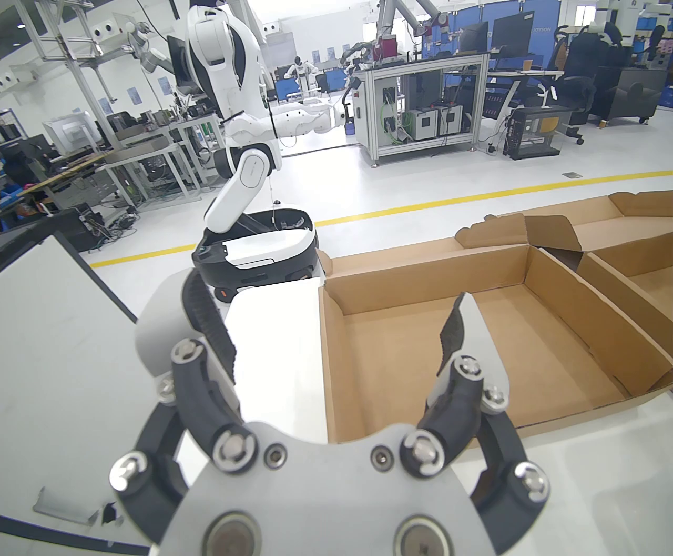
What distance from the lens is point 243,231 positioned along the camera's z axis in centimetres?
145.6

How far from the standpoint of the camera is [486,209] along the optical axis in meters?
1.861

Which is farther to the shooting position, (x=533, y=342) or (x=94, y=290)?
(x=94, y=290)

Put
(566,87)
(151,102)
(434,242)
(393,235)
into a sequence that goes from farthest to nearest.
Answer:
(151,102), (566,87), (393,235), (434,242)

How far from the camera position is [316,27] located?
13.519ft

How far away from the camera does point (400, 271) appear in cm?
37.5

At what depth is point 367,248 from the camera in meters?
1.757

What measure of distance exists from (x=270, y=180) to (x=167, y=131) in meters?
1.505

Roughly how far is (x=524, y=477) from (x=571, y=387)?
0.297 meters

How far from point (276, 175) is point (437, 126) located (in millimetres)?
1989

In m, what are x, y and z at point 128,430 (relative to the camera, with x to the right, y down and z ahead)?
(-0.355, 0.264, 0.421)

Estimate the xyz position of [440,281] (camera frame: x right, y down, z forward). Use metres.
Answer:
(0.172, 0.000, 0.382)

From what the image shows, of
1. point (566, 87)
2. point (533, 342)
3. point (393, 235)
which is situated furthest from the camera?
point (566, 87)

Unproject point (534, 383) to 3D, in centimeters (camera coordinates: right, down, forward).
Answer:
(23.1, 11.3, 26.9)

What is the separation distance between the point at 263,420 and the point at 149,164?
171.49 inches

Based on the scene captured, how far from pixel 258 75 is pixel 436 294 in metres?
1.153

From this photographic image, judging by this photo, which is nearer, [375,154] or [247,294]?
[247,294]

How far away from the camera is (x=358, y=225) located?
6.570 ft

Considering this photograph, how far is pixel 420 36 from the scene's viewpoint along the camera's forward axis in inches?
108.23

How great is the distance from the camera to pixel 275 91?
14.313 feet

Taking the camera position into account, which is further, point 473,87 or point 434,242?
point 473,87

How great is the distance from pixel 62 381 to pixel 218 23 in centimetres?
110.9

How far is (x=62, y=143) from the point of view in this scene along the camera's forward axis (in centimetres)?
271.4
